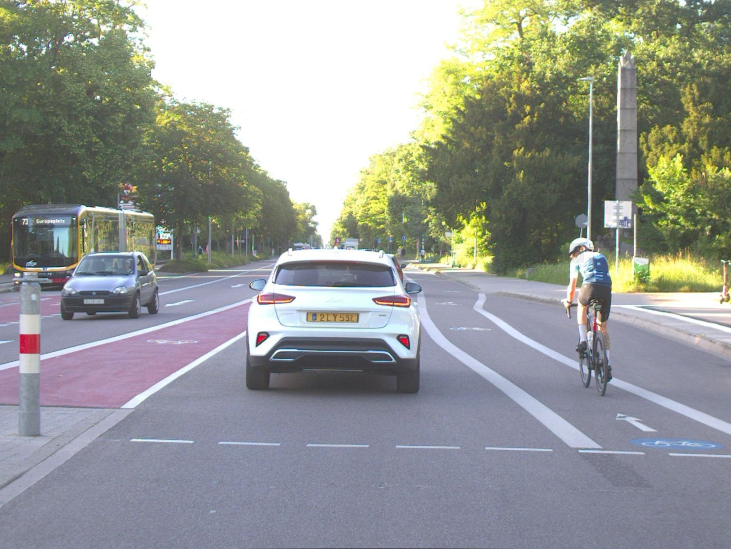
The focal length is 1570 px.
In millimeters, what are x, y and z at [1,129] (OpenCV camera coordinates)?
(-17156, -6783, 73808)

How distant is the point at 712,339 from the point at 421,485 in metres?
17.5

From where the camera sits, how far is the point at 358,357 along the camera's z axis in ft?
49.4

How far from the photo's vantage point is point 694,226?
7930 cm

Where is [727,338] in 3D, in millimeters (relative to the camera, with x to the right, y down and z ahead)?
(5952, 1047, 25764)

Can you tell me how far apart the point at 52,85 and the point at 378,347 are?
64.7 meters

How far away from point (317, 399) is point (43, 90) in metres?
64.2

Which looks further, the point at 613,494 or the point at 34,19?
the point at 34,19

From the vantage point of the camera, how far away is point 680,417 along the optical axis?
14964mm

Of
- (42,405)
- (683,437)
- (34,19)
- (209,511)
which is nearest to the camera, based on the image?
(209,511)

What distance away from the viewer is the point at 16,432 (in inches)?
492

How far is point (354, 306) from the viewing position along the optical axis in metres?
15.1

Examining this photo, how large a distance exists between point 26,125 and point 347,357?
6263 centimetres

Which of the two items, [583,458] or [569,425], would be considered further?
[569,425]

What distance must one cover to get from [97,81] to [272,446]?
6617 cm

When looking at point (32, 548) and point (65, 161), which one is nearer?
point (32, 548)

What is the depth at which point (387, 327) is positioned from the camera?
1515cm

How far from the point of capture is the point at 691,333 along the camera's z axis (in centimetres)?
2854

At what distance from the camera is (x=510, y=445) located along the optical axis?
12196 mm

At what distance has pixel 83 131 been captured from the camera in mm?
75935

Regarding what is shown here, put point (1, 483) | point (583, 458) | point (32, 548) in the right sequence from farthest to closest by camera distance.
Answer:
point (583, 458) > point (1, 483) > point (32, 548)

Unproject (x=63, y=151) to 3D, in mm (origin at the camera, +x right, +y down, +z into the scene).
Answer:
(-15292, -6201, 79368)

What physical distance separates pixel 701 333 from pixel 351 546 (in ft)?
67.2
